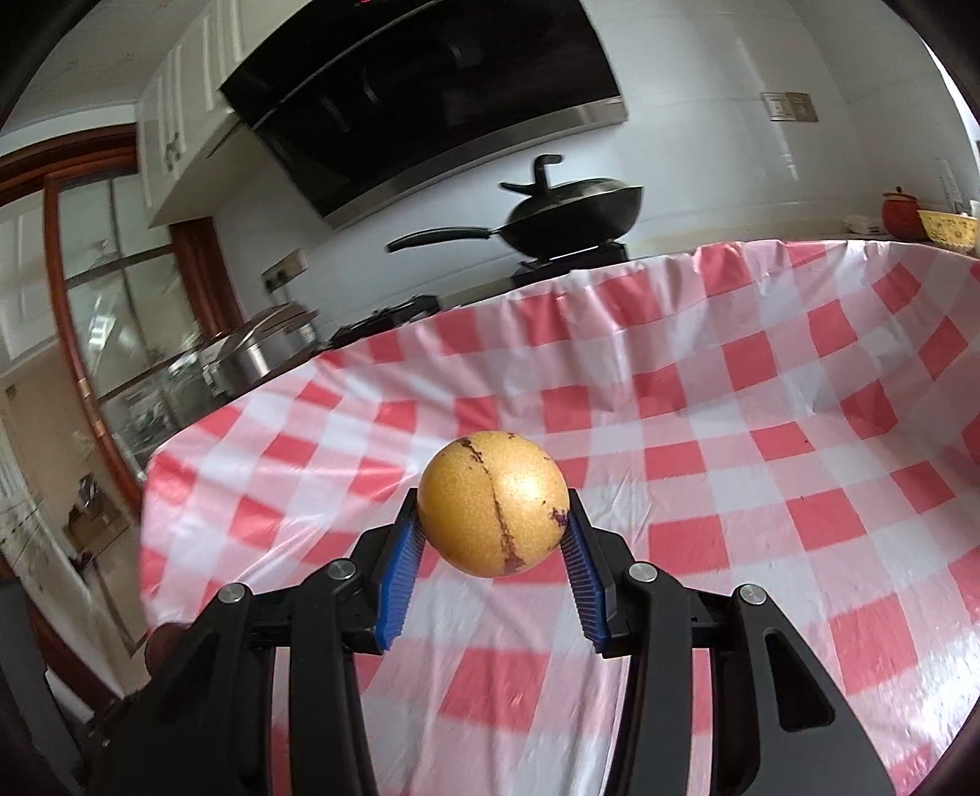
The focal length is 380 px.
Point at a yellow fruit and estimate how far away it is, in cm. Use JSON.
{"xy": [491, 493], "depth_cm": 9.7}
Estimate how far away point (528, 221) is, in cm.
56.0
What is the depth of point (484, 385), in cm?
45.7
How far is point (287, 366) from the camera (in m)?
0.986
